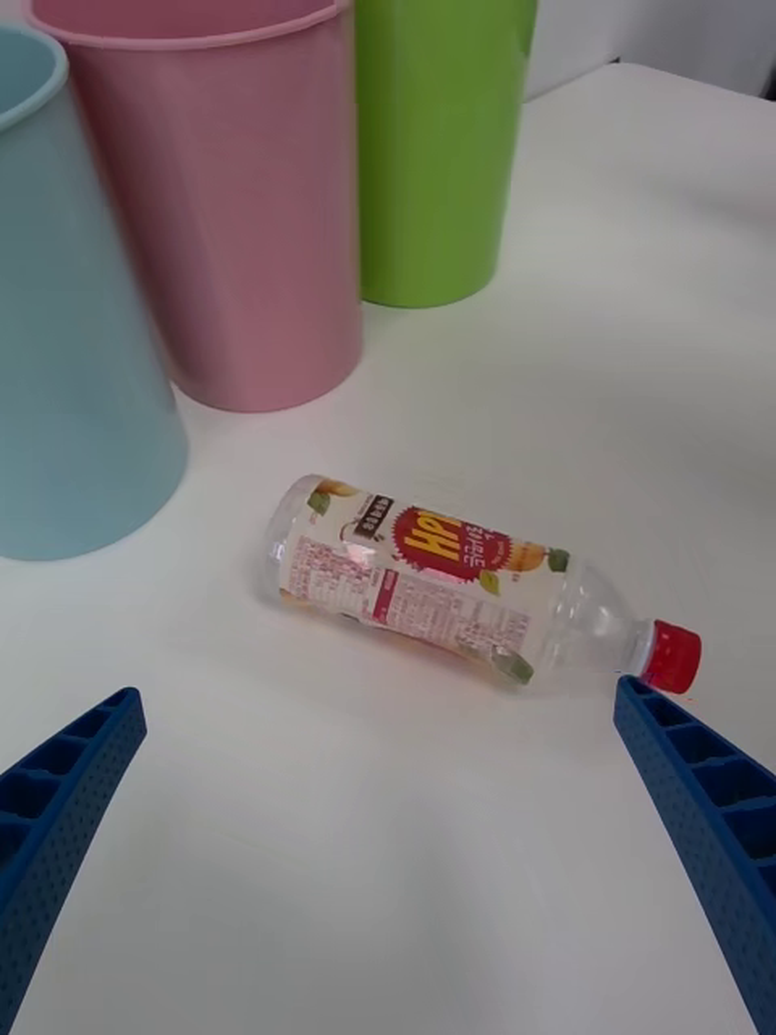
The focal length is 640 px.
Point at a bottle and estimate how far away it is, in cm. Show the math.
Pixel: (521, 612)
Opposite edges: (268, 534), (697, 666)
Span in pixels = √((697 − 268)² + (666 − 534)²) = 449 px
Actual span ≈ 20.9 cm
Distance from the camera = focal length × actual span ÷ span in pixels = 640 × 20.9 ÷ 449 = 29.8 cm
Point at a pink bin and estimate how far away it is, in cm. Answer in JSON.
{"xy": [233, 164], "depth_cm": 30.6}
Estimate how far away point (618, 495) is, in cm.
39.4
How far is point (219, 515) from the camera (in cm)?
39.7
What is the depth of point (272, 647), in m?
0.341
